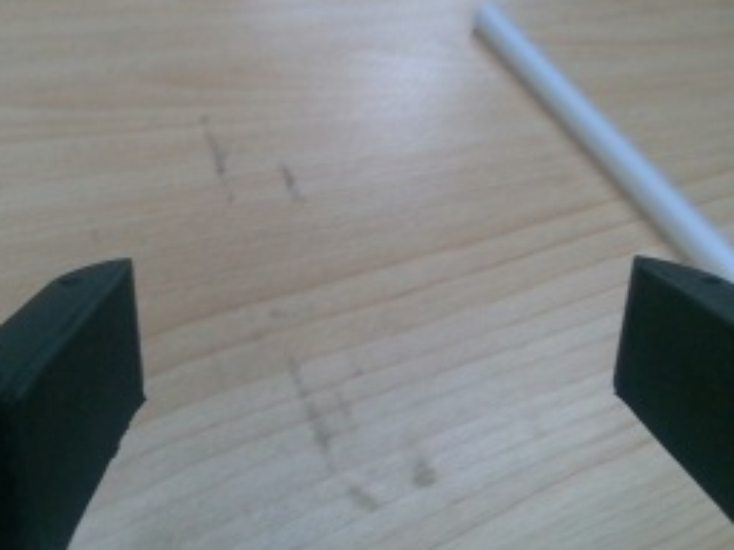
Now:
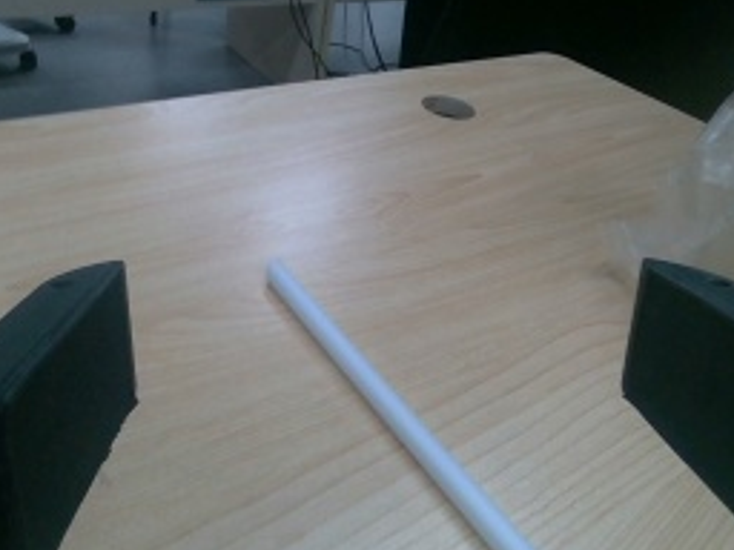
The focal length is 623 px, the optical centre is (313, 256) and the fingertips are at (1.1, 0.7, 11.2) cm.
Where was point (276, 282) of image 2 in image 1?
[487, 27]
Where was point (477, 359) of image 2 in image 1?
[733, 142]
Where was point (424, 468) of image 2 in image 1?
[674, 242]
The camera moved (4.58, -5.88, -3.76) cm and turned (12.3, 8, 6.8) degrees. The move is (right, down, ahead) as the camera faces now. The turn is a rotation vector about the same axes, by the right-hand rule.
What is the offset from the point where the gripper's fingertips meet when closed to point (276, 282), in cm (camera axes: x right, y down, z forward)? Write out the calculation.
Match in image 1: (487, 27)
Lens distortion: small
Without the rotation = (487, 27) rotated by (-12.3, -8, -6.8) degrees = (371, 161)
Shift in y = 161 - 282 = -121 px
Pixels from centre = 161 - 256 = -95 px
Depth = (focal length * move down - pixels from centre * move ahead) / shift = (623 * (-5.88) - (-95) * (-3.76)) / (-121) = (-3663.24 - 357.2) / (-121) = -4020.44 / (-121) = 33.2 cm
Right of the camera = (x - centre x) * depth / focal length = (276 - 313) * 33.2 / 623 = -2.0 cm
Down from the camera = (y - centre y) * depth / focal length = (282 - 256) * 33.2 / 623 = 1.4 cm
Offset = (right, down, depth) - fingertips = (-2.0, 1.4, 33.2) - (1.1, 0.7, 11.2) = (-3.1, 0.7, 22.0) cm
Would closing now pinch that exact spot? no
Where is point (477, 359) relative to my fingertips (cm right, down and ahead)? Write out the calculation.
Match in image 1: (733, 142)
Lens distortion: small
Without the rotation = (733, 142) rotated by (-12.3, -8, -6.8) degrees = (602, 241)
Shift in x = 602 - 477 = 125 px
Pixels from centre = 602 - 313 = 289 px
Depth = (focal length * move right - pixels from centre * move ahead) / shift = (623 * 4.58 - 289 * (-3.76)) / 125 = (2853.34 - (-1086.64)) / 125 = 3939.98 / 125 = 31.5 cm
Right of the camera = (x - centre x) * depth / focal length = (477 - 313) * 31.5 / 623 = 8.3 cm
Down from the camera = (y - centre y) * depth / focal length = (359 - 256) * 31.5 / 623 = 5.2 cm
Offset = (right, down, depth) - fingertips = (8.3, 5.2, 31.5) - (1.1, 0.7, 11.2) = (7.2, 4.5, 20.3) cm
Would closing now pinch that exact spot? no
